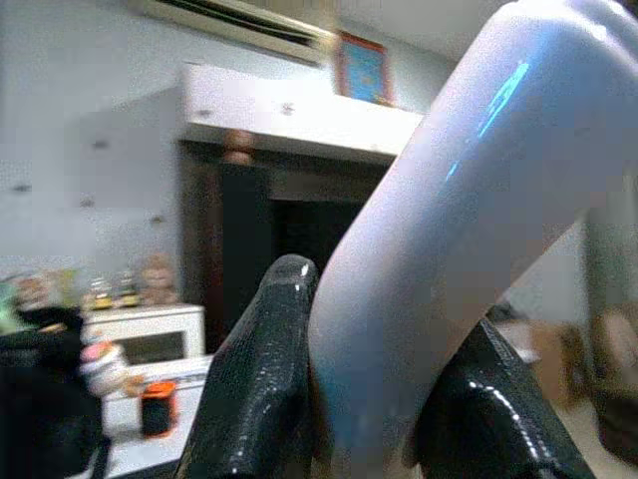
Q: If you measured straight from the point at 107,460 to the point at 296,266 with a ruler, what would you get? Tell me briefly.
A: ~79.0 centimeters
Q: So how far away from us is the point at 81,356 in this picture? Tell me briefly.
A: Approximately 68.1 centimeters.
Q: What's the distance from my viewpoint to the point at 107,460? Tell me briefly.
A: Roughly 67.9 centimeters from the viewpoint.
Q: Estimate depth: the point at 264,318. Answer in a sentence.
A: The depth is 6.1 centimeters.
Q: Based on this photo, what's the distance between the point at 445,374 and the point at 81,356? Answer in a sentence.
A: It's about 77.1 centimeters.
